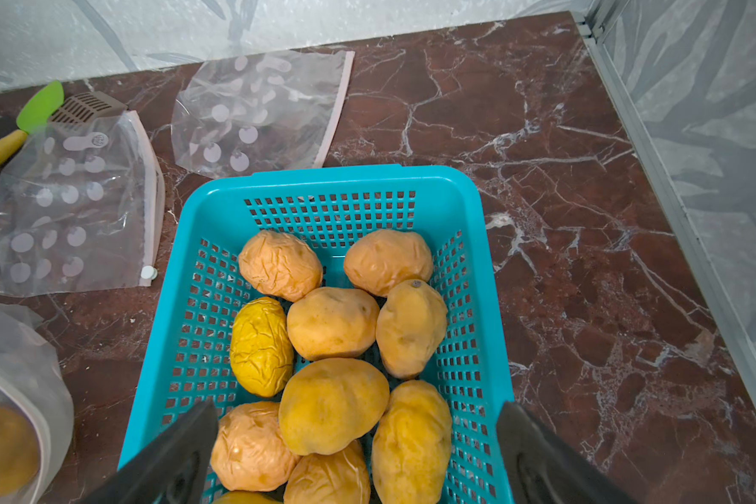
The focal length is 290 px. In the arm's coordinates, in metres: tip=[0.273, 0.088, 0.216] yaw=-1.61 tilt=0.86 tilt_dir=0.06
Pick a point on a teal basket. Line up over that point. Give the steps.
Teal basket: pixel (328, 206)
Going straight down, the gripper lands at: (378, 393)
Error right in the image: about -0.045 m
Error up in the image: about 0.156 m
Image right, in the arm's axes = (cos(yaw), sin(yaw)) = (cos(-1.61), sin(-1.61)) = (-0.039, -0.999)
Image up, in the arm's axes = (-sin(yaw), cos(yaw)) = (0.999, -0.039)
Move = error right * image right + error up * image up = -0.045 * (-0.039, -0.999) + 0.156 * (0.999, -0.039) = (0.158, 0.039) m
Goal = tip + move = (0.273, 0.088) + (0.158, 0.039) = (0.431, 0.127) m
Distance to move = sqrt(0.158^2 + 0.039^2) = 0.163 m
Lined up already (within 0.02 m)? 0.163 >= 0.02, so no
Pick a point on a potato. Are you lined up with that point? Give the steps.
Potato: pixel (413, 433)
Going straight down, the gripper lands at: (378, 393)
Error right in the image: about 0.026 m
Error up in the image: about -0.026 m
Image right, in the arm's axes = (cos(yaw), sin(yaw)) = (cos(-1.61), sin(-1.61)) = (-0.039, -0.999)
Image up, in the arm's axes = (-sin(yaw), cos(yaw)) = (0.999, -0.039)
Move = error right * image right + error up * image up = 0.026 * (-0.039, -0.999) + (-0.026) * (0.999, -0.039) = (-0.027, -0.025) m
Goal = tip + move = (0.273, 0.088) + (-0.027, -0.025) = (0.246, 0.063) m
Distance to move = sqrt((-0.027)^2 + (-0.025)^2) = 0.037 m
Lined up (within 0.02 m)? 0.037 >= 0.02, so no
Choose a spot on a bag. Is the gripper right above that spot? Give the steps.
Bag: pixel (257, 108)
Going straight down, the gripper lands at: (378, 393)
Error right in the image: about -0.171 m
Error up in the image: about 0.351 m
Image right, in the arm's axes = (cos(yaw), sin(yaw)) = (cos(-1.61), sin(-1.61)) = (-0.039, -0.999)
Image up, in the arm's axes = (-sin(yaw), cos(yaw)) = (0.999, -0.039)
Move = error right * image right + error up * image up = -0.171 * (-0.039, -0.999) + 0.351 * (0.999, -0.039) = (0.357, 0.157) m
Goal = tip + move = (0.273, 0.088) + (0.357, 0.157) = (0.630, 0.245) m
Distance to move = sqrt(0.357^2 + 0.157^2) = 0.390 m
Lined up (within 0.02 m)? 0.390 >= 0.02, so no
